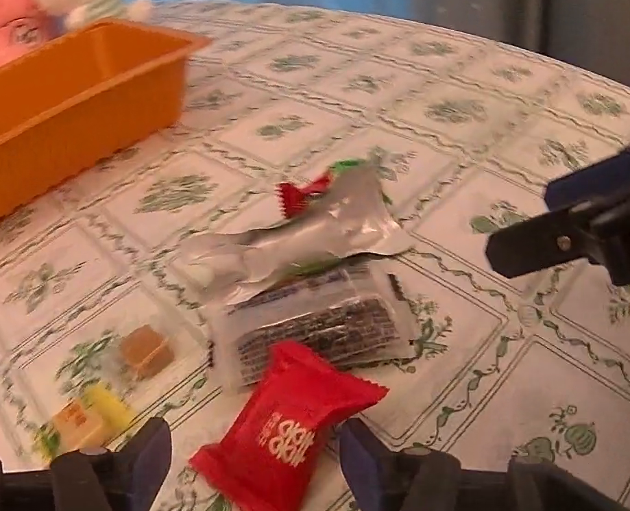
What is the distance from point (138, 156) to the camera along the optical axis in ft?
1.216

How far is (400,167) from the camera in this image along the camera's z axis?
0.324 metres

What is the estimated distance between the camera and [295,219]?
0.839ft

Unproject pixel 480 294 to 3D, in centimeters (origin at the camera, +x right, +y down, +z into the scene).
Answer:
(8.1, 1.8, 24.2)

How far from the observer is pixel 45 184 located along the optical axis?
1.117 feet

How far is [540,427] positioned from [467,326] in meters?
0.059

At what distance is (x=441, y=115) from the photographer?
373 millimetres

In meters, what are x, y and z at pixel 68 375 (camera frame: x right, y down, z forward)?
(-0.120, 0.057, 0.225)

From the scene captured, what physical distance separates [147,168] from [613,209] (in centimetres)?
31.0

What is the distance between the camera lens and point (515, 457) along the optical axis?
17.8 centimetres

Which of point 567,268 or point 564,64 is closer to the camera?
point 567,268

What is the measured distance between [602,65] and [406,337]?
129.0cm

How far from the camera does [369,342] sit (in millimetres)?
208

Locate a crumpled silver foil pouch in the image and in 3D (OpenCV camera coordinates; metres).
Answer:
(305, 235), at (-0.005, -0.010, 0.252)

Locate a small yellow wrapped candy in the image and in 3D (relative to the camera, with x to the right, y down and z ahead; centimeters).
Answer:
(82, 420), at (-9.8, 6.9, 19.4)

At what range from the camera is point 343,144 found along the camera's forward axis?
0.350m

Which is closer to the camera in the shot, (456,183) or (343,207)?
(343,207)

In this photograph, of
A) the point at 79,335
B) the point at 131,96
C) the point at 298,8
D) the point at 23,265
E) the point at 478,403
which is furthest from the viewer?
the point at 298,8

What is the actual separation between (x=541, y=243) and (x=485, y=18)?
1217mm

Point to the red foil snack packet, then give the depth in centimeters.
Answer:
(288, 433), 16.6 centimeters
